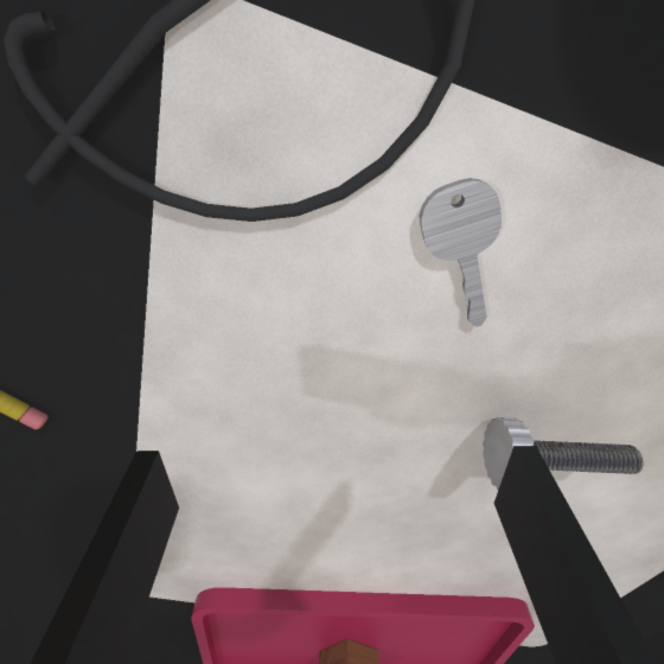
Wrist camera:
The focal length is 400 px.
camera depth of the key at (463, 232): 12.3 centimetres
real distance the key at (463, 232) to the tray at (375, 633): 30.4 centimetres
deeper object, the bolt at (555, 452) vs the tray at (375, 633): the tray
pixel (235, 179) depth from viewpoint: 11.7 centimetres
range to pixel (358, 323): 14.5 centimetres
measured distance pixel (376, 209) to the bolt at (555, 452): 12.1 centimetres
